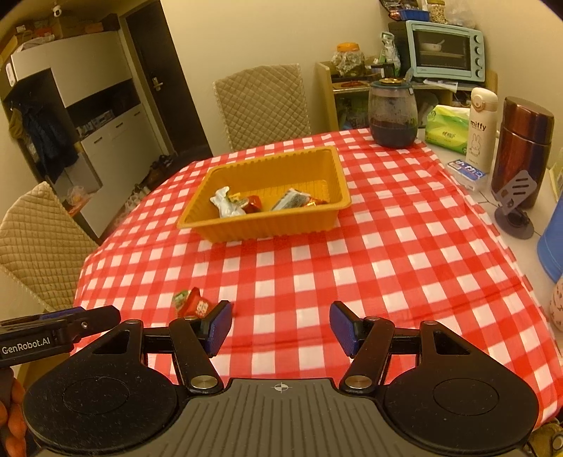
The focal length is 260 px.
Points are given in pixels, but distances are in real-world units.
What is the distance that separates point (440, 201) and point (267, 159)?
1.142ft

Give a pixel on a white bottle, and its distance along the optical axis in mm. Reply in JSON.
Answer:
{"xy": [482, 128], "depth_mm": 378}

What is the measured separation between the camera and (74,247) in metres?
0.858

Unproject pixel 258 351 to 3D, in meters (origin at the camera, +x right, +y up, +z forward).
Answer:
(-0.026, -0.128, 0.291)

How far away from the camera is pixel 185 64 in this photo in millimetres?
1180

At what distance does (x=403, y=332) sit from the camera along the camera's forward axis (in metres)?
0.084

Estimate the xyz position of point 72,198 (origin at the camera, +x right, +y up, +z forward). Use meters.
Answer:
(-1.874, 0.401, 1.796)

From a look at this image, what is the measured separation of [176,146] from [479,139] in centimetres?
348.2

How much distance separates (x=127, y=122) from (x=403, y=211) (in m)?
2.968

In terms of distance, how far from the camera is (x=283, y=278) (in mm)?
366

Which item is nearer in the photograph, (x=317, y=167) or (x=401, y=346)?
(x=401, y=346)

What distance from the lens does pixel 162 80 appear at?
2526 mm

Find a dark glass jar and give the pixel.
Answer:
[392,114]

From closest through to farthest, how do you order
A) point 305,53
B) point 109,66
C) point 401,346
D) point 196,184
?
1. point 401,346
2. point 196,184
3. point 305,53
4. point 109,66

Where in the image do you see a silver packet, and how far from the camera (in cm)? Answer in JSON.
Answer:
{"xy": [225, 206], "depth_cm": 45.7}

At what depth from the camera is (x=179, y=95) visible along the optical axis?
2668mm

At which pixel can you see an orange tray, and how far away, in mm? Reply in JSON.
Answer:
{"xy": [316, 225], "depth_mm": 401}

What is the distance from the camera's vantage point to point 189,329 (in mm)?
85

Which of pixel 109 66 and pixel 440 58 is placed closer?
pixel 440 58

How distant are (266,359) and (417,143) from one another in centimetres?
60.4

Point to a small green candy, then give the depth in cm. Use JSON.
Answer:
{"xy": [180, 298], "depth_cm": 35.9}

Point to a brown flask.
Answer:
(522,148)

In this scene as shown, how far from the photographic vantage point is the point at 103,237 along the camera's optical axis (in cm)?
197.4
